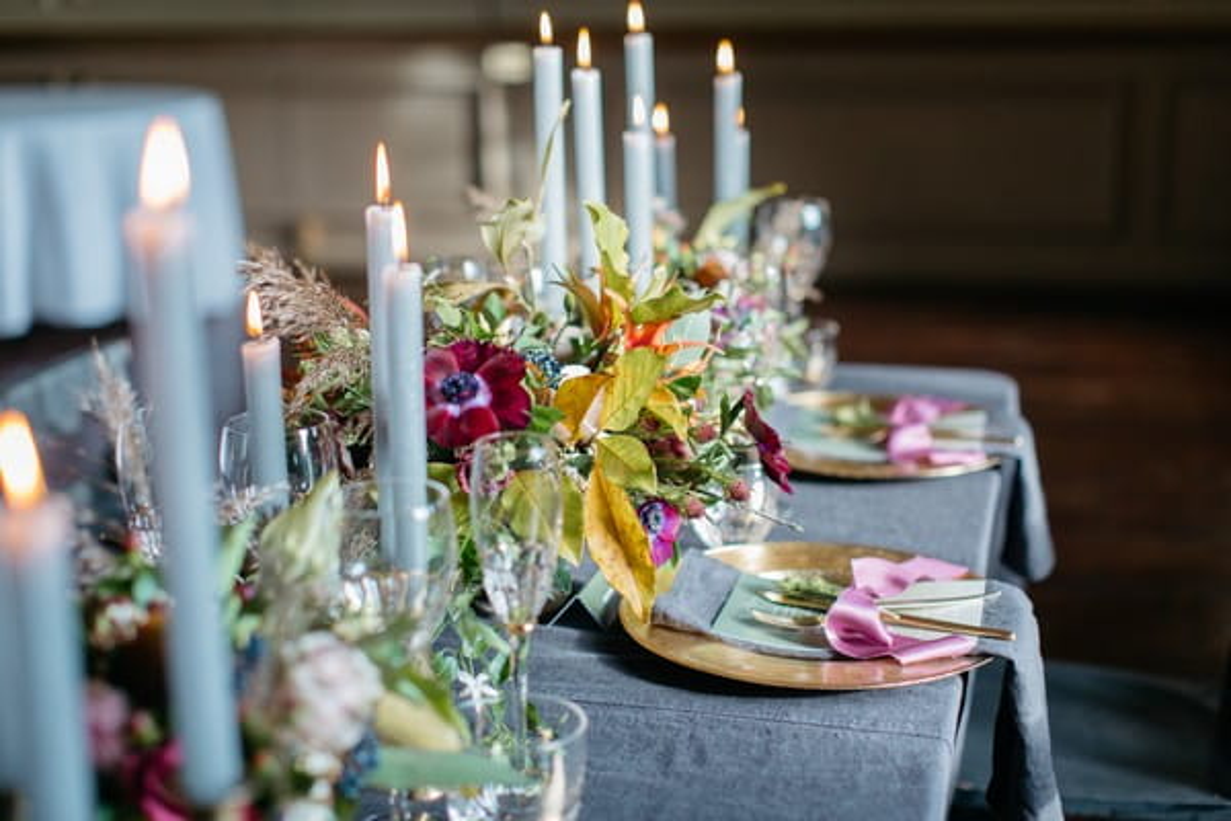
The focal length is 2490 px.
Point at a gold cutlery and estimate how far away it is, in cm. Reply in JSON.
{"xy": [883, 614], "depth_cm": 190.0}
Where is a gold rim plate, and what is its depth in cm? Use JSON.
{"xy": [780, 666], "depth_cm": 184.0}
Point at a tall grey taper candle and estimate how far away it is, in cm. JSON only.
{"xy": [181, 468], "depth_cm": 126.0}
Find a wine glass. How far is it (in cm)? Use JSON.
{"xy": [515, 542], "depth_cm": 163.0}
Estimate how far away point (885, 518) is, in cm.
227.9
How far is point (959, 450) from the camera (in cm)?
246.5
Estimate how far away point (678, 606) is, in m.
1.926
